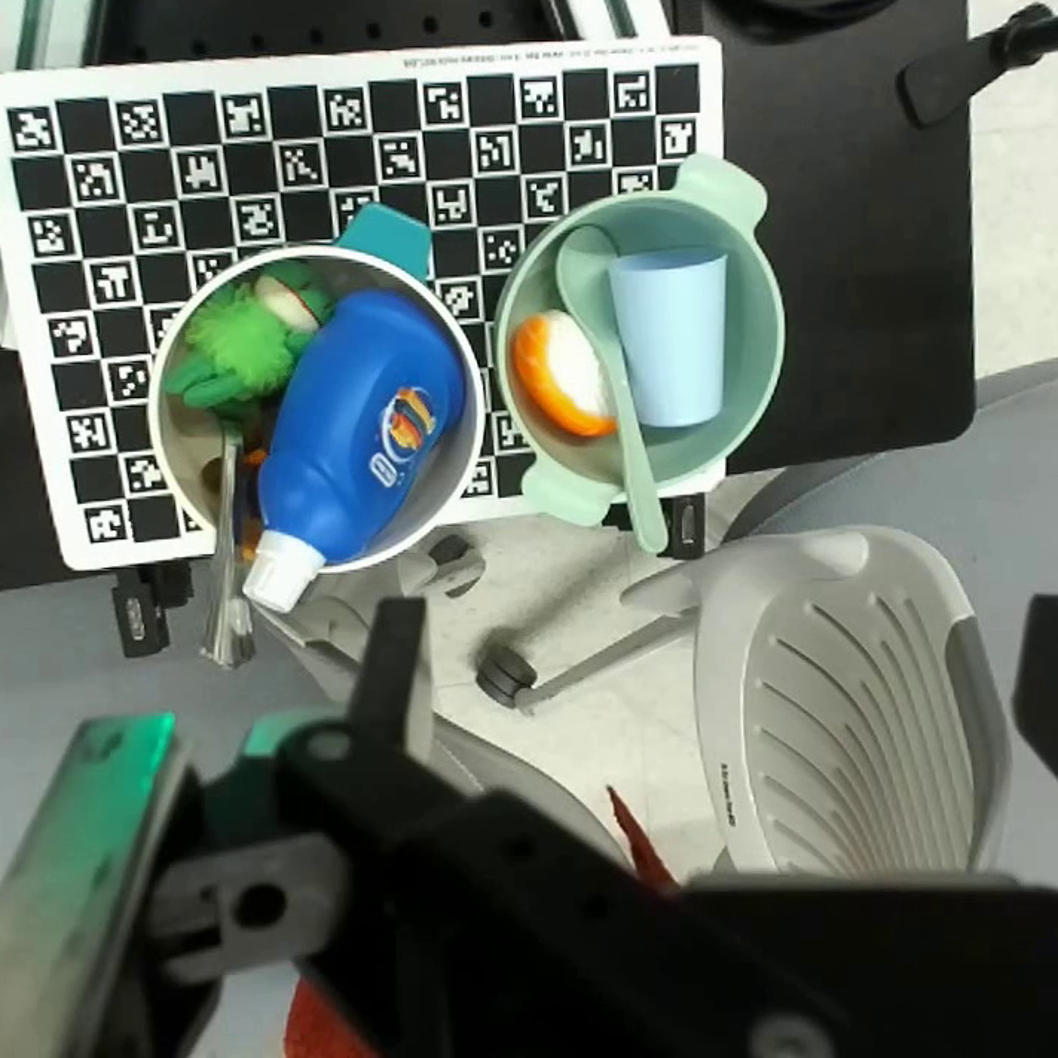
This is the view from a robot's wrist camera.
Sliding the checkered board at (x=171, y=168) straight sideways out of the frame, which way is the shorter trip, left or right?
Answer:
left
Does dragging the checkered board at (x=171, y=168) leftward take it away from the middle of the image?
Answer:
yes
